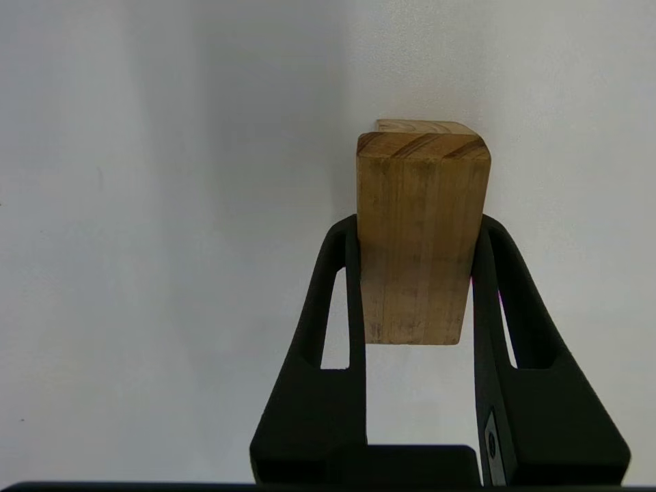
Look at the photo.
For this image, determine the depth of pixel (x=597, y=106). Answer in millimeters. 202mm
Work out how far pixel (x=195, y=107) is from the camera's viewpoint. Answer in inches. 8.4in
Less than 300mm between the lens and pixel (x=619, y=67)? yes
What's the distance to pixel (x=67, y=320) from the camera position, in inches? 10.1in
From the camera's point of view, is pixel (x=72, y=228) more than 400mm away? no
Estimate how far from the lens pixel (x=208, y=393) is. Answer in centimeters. 27.4cm
